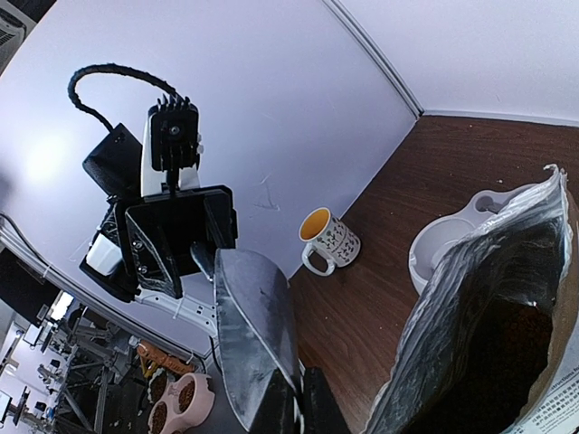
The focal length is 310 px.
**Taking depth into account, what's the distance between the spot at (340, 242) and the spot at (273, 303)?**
Approximately 540 millimeters.

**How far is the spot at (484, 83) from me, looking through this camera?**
Depth: 565 millimeters.

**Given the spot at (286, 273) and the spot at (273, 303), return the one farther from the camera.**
The spot at (286, 273) is further.

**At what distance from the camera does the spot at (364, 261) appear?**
Roughly 652 millimeters.

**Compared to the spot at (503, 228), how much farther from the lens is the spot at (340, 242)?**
Looks like 495 millimeters.

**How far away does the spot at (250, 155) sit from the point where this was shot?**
Estimated at 741 millimeters.

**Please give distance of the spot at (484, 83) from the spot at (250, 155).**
approx 591 millimeters

